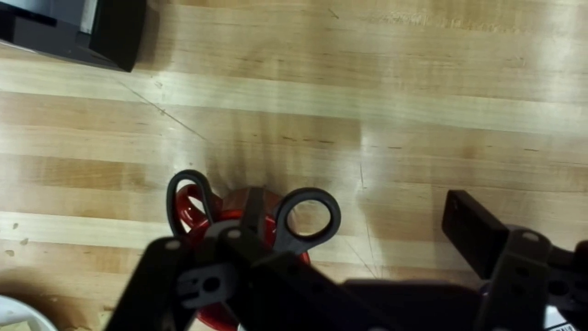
For the scissors near <292, 242>, is its width over 2 cm?
A) No
B) Yes
B
How far away from the viewer does the scissors near <292, 242> sit?
A) 21 cm
B) 3 cm
C) 11 cm
D) 6 cm
A
